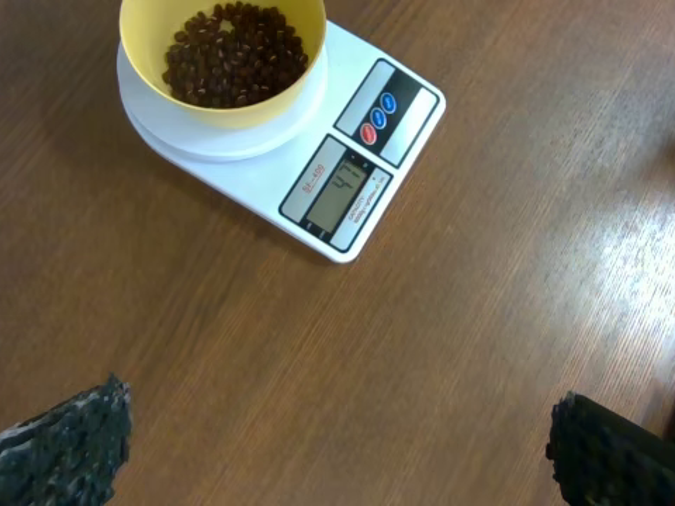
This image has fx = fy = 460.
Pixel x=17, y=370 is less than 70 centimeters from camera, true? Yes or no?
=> yes
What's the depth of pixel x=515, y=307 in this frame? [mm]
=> approx. 328 millimeters
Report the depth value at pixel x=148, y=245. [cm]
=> approx. 32.5 centimeters
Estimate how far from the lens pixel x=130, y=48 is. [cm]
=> approx. 26.4 centimeters
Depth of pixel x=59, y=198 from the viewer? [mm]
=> approx. 329 millimeters
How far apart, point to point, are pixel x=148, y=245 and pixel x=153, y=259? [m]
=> approx. 0.011 meters
